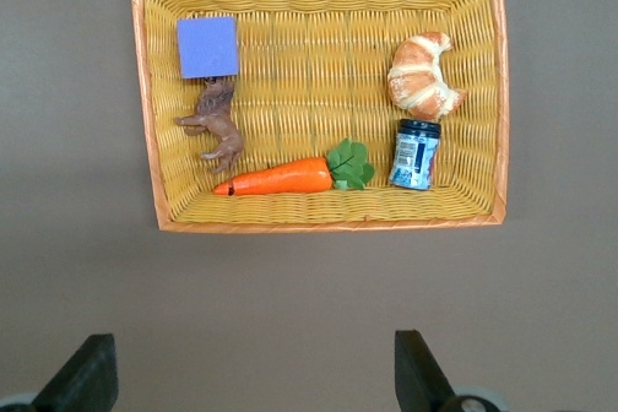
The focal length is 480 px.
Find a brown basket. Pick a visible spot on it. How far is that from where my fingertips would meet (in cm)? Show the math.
Where the fingertips would meet: at (257, 339), depth ≈ 16.4 cm
Brown basket: at (323, 28), depth ≈ 55.1 cm
Forward = object depth - fingertip depth = 55.1 - 16.4 = 38.7 cm
Right of the fingertips ≈ 5.0 cm
Down from the fingertips ≈ -22.0 cm
Straight-line distance = sqrt(forward^2 + right^2 + down^2) = sqrt(38.7^2 + 5.0^2 + (-22.0)^2) = 44.8 cm
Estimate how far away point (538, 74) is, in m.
0.56
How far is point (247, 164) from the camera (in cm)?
57.5
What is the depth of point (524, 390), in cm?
59.9
